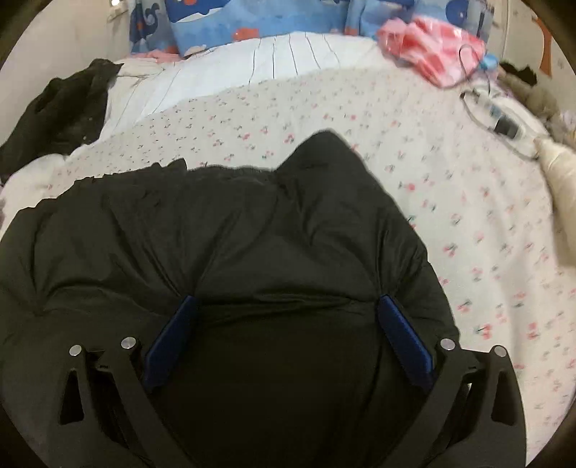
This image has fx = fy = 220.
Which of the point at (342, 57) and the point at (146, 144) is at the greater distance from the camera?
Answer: the point at (342, 57)
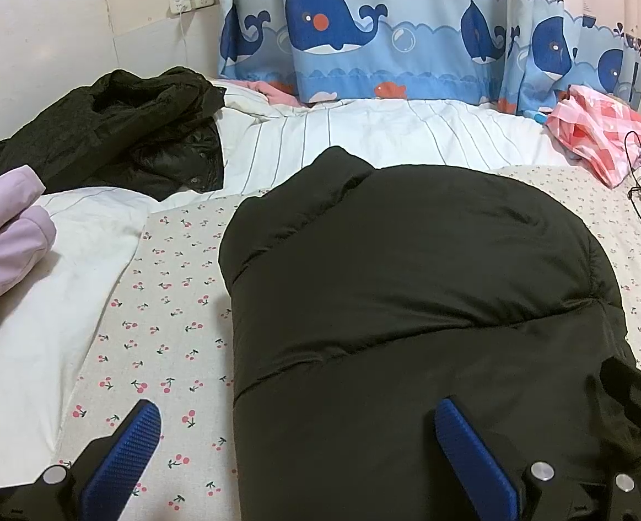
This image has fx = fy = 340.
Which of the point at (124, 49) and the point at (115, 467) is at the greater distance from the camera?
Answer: the point at (124, 49)
